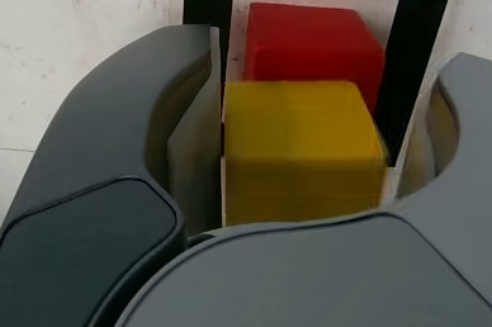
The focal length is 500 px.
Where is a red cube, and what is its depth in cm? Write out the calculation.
Location: (297, 42)
Edge pixels: (247, 31), (383, 67)
Apparent size = √((383 - 247)² + (67 - 31)²) = 141 px
True size ≈ 4.5 cm
Depth = focal length × true size / apparent size = 500 × 4.5 / 141 = 16.0 cm
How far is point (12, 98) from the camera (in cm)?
20.8
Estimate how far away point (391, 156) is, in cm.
21.7
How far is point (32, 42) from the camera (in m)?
0.195
